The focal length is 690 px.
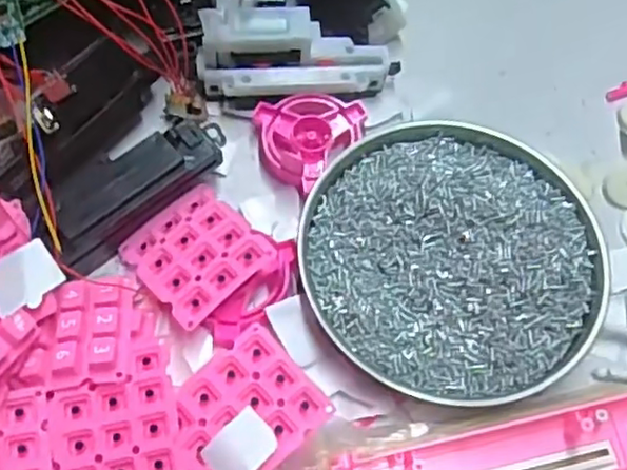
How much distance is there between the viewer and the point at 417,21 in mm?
393

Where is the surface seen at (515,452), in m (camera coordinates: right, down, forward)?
(0.080, 0.086, 0.274)

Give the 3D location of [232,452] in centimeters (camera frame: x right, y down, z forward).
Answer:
(-3.1, 8.4, 26.9)

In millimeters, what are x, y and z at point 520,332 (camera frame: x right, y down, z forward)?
(90, 42, 303)

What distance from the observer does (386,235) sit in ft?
1.041

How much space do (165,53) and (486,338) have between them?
200 mm

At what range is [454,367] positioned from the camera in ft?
0.984

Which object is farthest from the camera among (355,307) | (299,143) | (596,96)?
(596,96)

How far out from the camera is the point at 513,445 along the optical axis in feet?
0.902

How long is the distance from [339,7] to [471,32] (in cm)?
8.5

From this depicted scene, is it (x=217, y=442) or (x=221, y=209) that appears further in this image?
(x=221, y=209)

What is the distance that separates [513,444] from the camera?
27.5cm

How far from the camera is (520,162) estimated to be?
0.340 meters

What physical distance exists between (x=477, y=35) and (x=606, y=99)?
3.11 inches

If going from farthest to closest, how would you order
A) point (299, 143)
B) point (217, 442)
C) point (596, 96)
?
point (596, 96), point (299, 143), point (217, 442)

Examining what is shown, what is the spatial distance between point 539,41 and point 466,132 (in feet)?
0.310

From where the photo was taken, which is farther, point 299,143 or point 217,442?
point 299,143

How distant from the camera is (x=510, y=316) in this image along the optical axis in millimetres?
303

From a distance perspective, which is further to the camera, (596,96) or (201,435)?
(596,96)

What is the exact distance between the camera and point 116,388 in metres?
0.275

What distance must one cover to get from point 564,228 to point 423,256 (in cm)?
6.7

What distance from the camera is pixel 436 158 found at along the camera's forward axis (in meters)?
0.335

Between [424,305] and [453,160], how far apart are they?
0.075m
